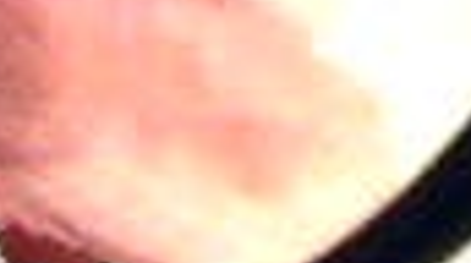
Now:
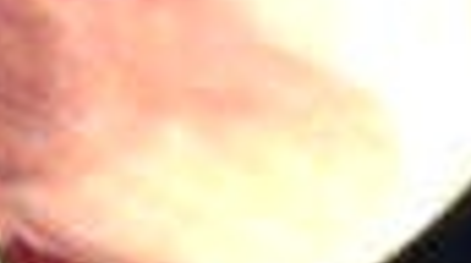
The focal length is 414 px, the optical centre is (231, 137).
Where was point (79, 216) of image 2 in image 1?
moved
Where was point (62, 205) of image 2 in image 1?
moved
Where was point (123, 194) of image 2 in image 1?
moved
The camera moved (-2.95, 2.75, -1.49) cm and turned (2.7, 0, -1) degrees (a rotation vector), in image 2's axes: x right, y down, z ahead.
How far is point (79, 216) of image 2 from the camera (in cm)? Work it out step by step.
In image 1: it moved, so can't triangulate
Depth by eye ≈ 11.0 cm
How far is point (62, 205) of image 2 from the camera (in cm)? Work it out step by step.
In image 1: it moved, so can't triangulate
Depth by eye ≈ 10.8 cm
